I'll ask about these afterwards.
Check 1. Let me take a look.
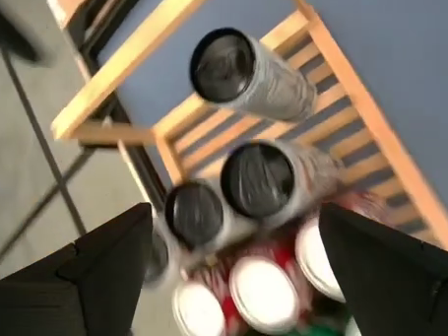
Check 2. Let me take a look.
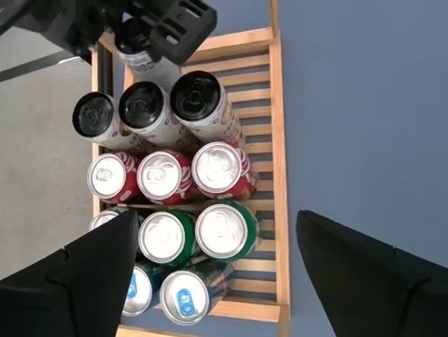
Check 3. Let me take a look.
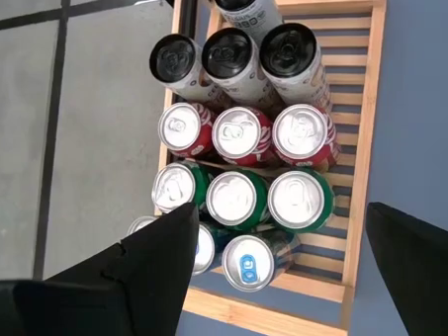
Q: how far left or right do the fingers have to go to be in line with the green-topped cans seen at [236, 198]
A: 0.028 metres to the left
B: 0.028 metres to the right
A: A
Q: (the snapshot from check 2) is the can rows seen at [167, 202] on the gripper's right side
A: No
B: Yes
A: A
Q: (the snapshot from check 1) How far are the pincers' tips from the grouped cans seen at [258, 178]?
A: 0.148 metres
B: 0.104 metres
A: B
